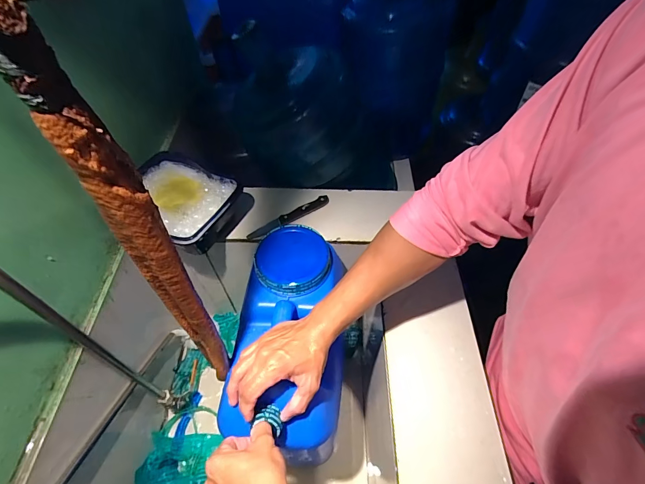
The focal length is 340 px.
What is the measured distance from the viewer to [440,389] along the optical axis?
0.495m

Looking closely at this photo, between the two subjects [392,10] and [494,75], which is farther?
[494,75]

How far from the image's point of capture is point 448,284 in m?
0.580

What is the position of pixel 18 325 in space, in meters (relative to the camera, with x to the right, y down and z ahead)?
(-0.384, 0.106, 0.435)

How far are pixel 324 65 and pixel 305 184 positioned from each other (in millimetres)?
241

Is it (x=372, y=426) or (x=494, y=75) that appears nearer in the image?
(x=372, y=426)

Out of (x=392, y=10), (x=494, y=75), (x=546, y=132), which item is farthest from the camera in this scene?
(x=494, y=75)

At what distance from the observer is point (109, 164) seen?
229mm

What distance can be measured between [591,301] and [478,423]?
30.3cm

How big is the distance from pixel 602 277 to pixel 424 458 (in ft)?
1.103

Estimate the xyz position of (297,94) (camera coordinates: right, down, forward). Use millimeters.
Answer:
(-47, -271, 631)

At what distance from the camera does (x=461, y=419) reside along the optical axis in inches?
18.66

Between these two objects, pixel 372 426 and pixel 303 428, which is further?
pixel 372 426

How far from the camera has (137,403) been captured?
2.434 ft

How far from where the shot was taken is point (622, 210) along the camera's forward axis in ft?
0.707

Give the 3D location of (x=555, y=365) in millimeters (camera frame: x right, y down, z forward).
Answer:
(195, 103, 288)

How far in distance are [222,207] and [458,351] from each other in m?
0.447

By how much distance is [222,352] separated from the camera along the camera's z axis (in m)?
0.483

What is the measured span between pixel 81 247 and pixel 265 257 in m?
0.280

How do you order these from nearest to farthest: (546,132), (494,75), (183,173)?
(546,132) < (183,173) < (494,75)

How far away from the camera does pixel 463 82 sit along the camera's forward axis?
1.159 metres

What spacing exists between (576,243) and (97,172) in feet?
1.123

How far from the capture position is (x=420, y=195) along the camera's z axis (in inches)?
15.92
